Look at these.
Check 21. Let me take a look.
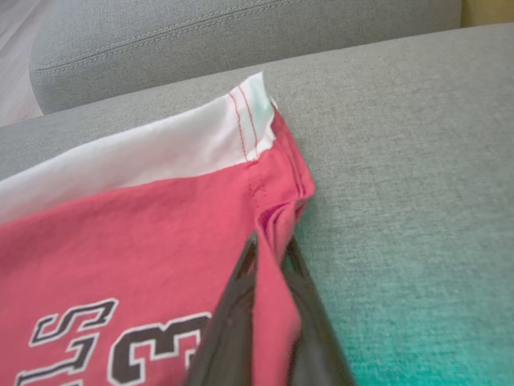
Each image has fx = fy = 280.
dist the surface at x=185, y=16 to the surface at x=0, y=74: 146.5 cm
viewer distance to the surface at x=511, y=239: 7.8 cm
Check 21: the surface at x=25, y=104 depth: 105.2 cm
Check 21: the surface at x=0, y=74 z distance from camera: 127.0 cm
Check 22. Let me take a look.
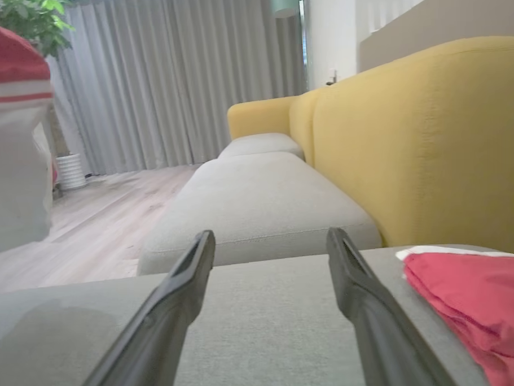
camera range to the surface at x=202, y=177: 113.5 cm
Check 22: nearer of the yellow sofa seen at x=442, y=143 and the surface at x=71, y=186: the yellow sofa seen at x=442, y=143
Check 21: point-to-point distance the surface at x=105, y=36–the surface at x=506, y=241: 41.0 cm
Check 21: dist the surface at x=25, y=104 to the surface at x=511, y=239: 138.5 cm
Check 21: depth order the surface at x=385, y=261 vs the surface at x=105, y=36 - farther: the surface at x=105, y=36
